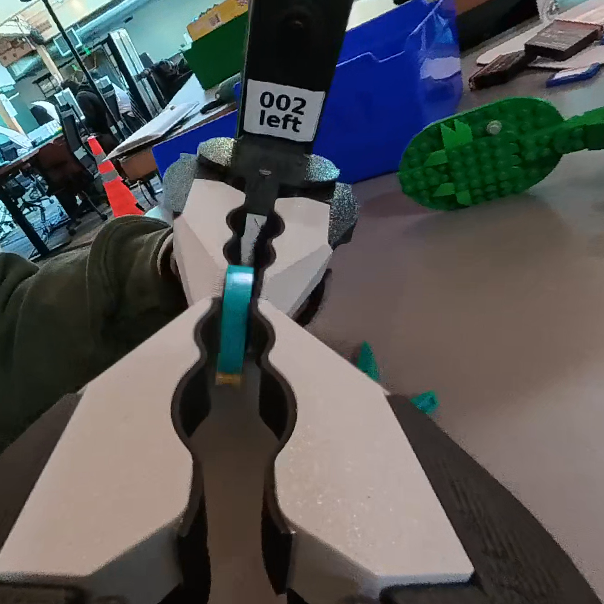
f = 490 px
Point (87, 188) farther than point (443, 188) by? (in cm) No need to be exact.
439

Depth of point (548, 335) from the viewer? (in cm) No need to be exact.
23

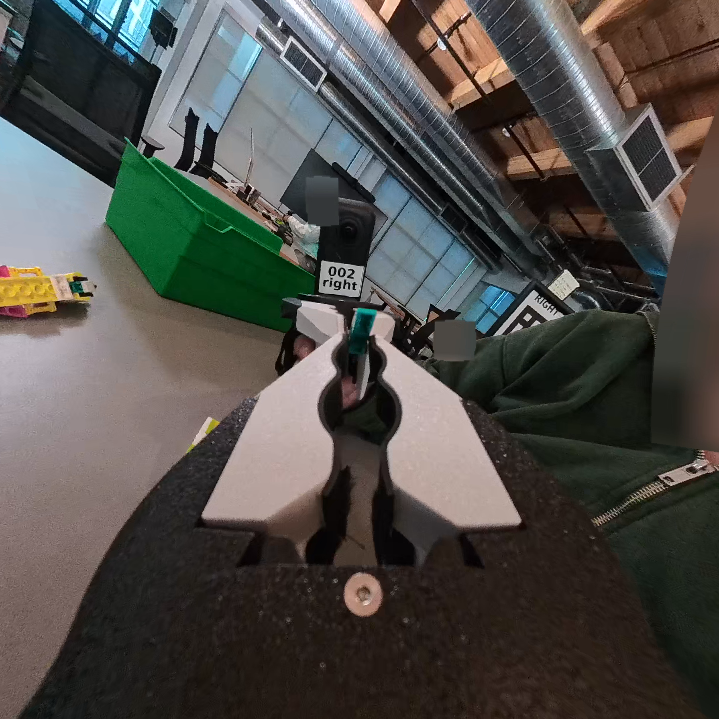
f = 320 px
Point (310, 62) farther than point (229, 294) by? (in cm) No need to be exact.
448

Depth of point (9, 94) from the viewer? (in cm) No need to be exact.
146

